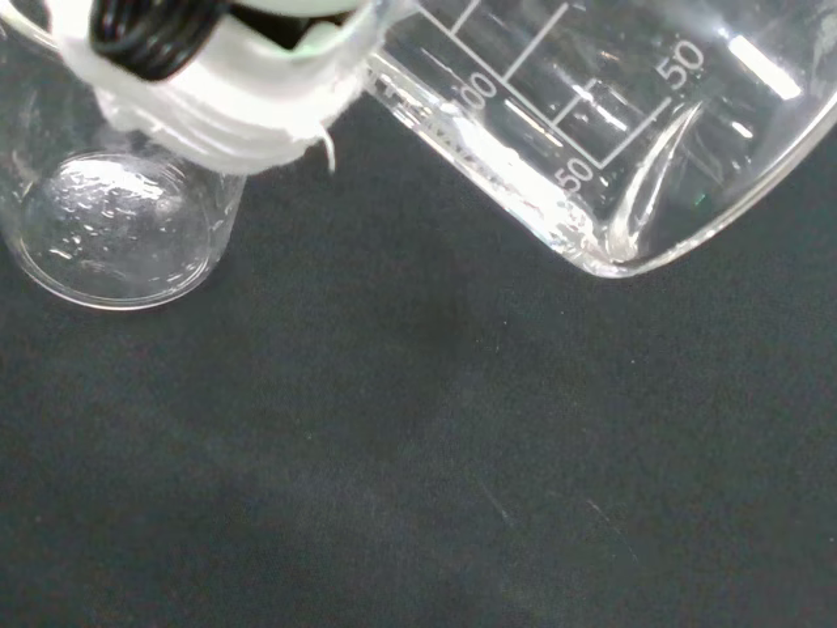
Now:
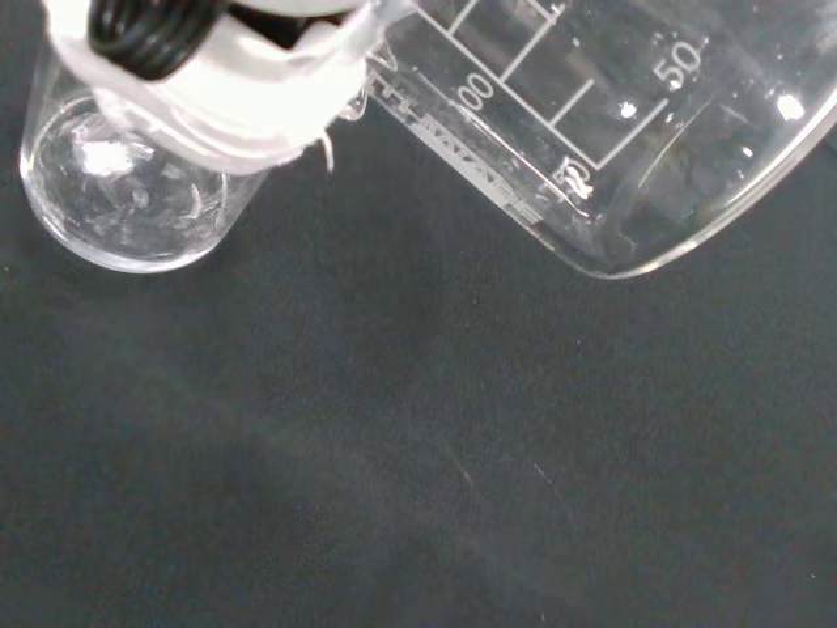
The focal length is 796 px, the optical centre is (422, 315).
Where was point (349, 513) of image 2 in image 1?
[364, 561]
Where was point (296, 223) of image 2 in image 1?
[297, 250]
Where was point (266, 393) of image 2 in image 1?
[264, 429]
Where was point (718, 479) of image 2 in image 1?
[820, 510]
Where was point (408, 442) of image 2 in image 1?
[432, 479]
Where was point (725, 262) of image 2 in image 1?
[803, 266]
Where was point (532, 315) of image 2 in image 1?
[574, 334]
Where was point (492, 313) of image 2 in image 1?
[526, 333]
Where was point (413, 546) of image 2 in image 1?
[443, 597]
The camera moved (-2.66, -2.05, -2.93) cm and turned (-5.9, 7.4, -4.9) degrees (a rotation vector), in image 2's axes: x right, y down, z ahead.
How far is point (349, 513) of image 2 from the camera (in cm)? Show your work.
In image 1: (364, 561)
Lens distortion: small
Corrected for the turn = (364, 561) rotated by (5.9, -7.4, 4.9) degrees = (245, 467)
Shift in x = 245 − 349 = -104 px
Pixels from centre = 245 − 422 = -177 px
Depth = (focal length × move right − pixels from centre × move ahead) / shift = (796 × (-2.66) − (-177) × (-2.93)) / (-104) = (-2117.36 − 518.61) / (-104) = -2635.97 / (-104) = 25.3 cm
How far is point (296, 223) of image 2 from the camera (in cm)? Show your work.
In image 1: (297, 250)
Lens distortion: small
Corrected for the turn = (297, 250) rotated by (5.9, -7.4, 4.9) degrees = (196, 148)
Shift in x = 196 − 296 = -100 px
Pixels from centre = 196 − 422 = -226 px
Depth = (focal length × move right − pixels from centre × move ahead) / shift = (796 × (-2.66) − (-226) × (-2.93)) / (-100) = (-2117.36 − 662.18) / (-100) = -2779.54 / (-100) = 27.8 cm
